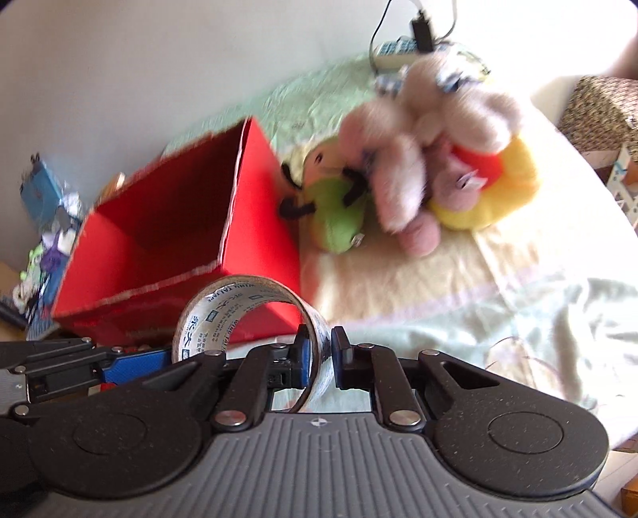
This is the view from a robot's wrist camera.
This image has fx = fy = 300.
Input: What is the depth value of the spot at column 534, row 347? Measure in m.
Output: 0.188 m
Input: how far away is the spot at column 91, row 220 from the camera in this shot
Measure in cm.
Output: 33.2 cm
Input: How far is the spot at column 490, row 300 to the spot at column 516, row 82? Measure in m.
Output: 0.795 m
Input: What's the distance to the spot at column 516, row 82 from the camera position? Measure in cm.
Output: 61.2 cm
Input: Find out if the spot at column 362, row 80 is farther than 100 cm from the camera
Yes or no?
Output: No
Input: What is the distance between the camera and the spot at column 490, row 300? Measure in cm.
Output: 22.4 cm
